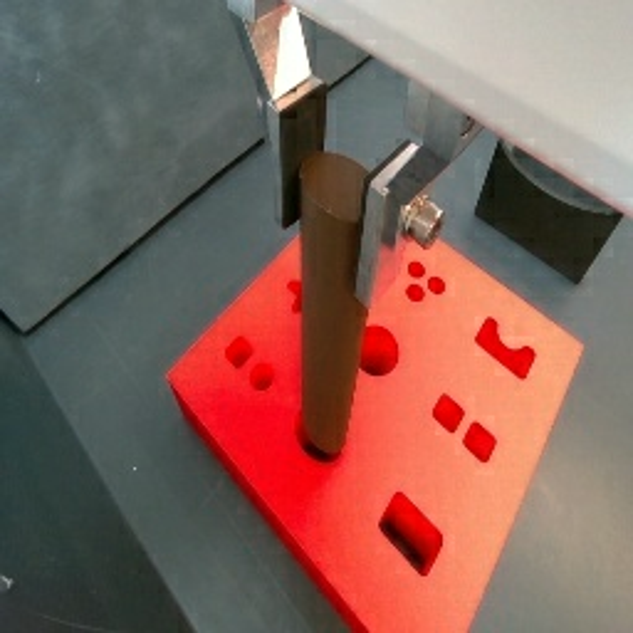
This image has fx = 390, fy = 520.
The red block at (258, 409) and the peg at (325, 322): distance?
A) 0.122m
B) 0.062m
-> A)
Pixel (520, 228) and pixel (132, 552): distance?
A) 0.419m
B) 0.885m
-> A)
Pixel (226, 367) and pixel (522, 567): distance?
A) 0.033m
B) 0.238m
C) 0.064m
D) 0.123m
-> B)
